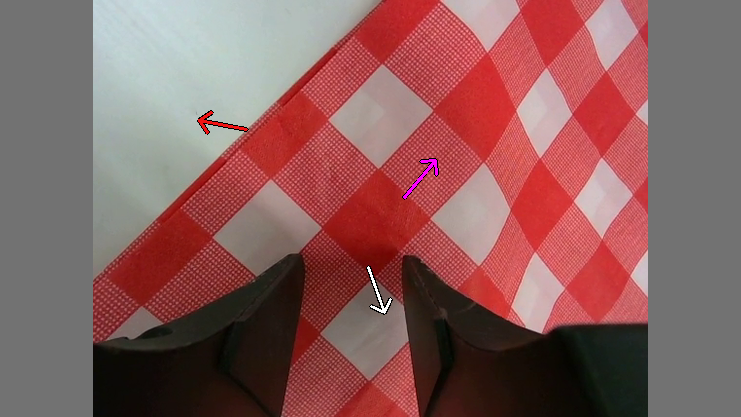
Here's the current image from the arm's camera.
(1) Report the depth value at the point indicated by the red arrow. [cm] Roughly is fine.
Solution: I'd say 14cm.
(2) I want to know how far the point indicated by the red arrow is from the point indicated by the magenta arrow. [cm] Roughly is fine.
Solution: Around 9cm.
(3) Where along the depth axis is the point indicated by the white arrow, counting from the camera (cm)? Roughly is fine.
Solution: Maybe 15cm.
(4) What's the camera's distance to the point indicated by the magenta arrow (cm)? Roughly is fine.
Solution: The point indicated by the magenta arrow sits about 15cm away.
